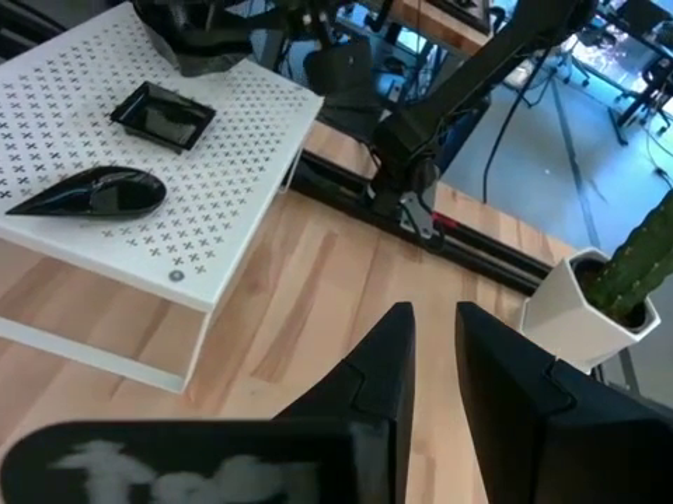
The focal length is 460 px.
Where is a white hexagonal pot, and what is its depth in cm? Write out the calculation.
Position in the image: (567, 326)
Opposite edges: (547, 276), (619, 351)
Apparent size = √((619 − 547)² + (351 − 276)²) = 104 px
Physical size ≈ 12.3 cm
Depth = focal length × physical size / apparent size = 460 × 12.3 / 104 = 54.4 cm
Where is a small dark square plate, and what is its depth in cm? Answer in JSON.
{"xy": [159, 116], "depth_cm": 37.0}
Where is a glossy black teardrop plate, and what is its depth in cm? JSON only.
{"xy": [110, 191], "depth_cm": 30.6}
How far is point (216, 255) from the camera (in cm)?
33.0
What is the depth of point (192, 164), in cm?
37.6
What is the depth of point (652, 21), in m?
3.67
